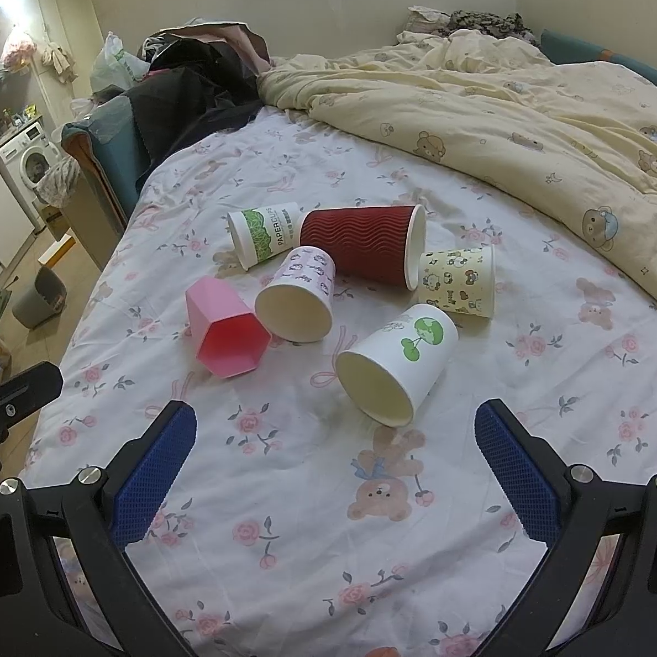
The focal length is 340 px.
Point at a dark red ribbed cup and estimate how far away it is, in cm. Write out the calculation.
Location: (374, 243)
Edges: (362, 208), (362, 277)
Size in pixels = 277 - 208 = 69 px
Actual size ~ 6.9 cm
Depth = focal length * actual size / size in pixels = 340 * 6.9 / 69 = 34.0 cm
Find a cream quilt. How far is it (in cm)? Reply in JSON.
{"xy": [589, 144], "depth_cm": 39.9}
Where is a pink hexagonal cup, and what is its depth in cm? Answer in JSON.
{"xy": [230, 341], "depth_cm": 27.7}
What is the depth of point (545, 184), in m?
0.347
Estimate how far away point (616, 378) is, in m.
0.222
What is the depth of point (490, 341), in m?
0.288
